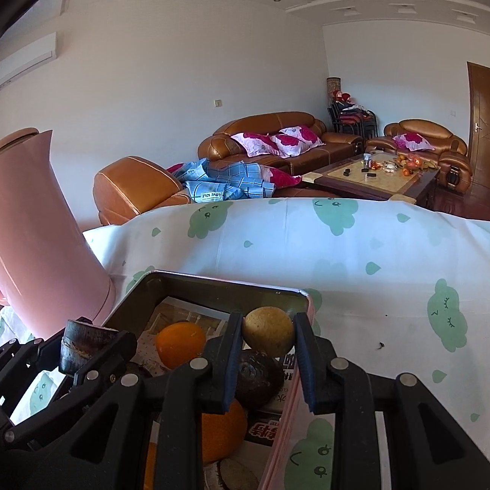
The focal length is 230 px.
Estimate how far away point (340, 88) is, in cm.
326.2
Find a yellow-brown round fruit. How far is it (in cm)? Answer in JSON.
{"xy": [268, 332], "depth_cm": 10.4}
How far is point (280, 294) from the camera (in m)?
0.164
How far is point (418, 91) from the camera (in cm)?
236.2
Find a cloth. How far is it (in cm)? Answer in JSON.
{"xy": [222, 184], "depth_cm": 102.7}
